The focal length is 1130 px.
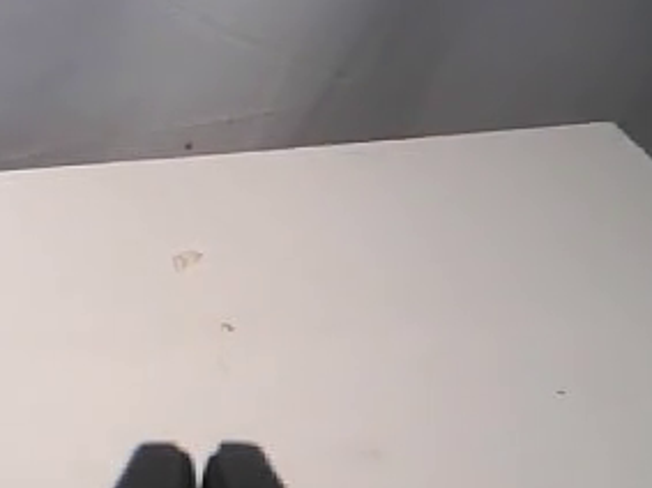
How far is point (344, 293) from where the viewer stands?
1.877ft

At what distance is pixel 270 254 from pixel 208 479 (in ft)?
1.640

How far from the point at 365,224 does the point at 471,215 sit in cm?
6.0

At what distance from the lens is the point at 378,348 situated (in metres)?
0.530

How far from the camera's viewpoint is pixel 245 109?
100.9cm

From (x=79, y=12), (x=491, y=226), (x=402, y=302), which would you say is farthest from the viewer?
(x=79, y=12)

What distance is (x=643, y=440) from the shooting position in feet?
1.566

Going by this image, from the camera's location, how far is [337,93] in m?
1.018

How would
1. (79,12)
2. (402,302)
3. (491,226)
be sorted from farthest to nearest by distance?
(79,12)
(491,226)
(402,302)

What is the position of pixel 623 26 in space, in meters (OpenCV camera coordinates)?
(0.253, -0.188, 1.032)

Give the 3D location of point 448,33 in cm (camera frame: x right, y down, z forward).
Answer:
(10.4, -18.3, 101.2)

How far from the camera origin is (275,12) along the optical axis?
3.198 ft

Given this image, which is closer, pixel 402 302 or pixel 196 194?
pixel 402 302

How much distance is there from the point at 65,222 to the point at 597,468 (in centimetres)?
32.1

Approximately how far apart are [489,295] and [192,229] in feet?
0.549

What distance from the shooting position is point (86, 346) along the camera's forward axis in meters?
0.524

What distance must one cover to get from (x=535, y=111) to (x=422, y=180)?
0.399 m

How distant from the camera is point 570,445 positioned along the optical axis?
0.473 m

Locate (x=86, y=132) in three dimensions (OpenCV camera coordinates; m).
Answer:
(-0.212, -0.100, 0.992)

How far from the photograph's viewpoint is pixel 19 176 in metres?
0.687

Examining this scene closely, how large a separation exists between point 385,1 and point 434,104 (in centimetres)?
10.7
